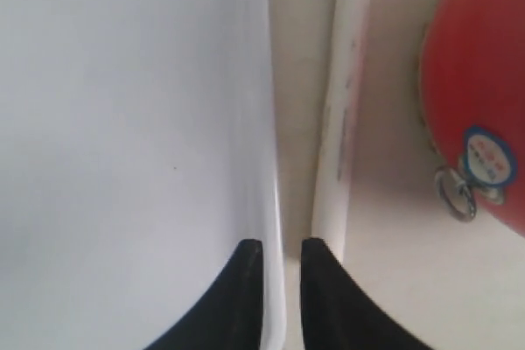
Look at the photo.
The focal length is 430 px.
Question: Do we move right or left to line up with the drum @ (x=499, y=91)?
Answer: right

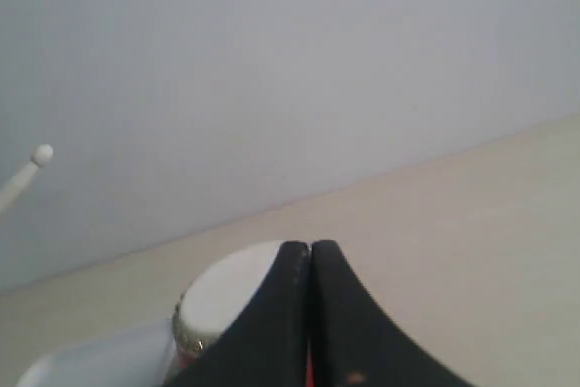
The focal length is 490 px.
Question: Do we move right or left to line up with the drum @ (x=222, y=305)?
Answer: left

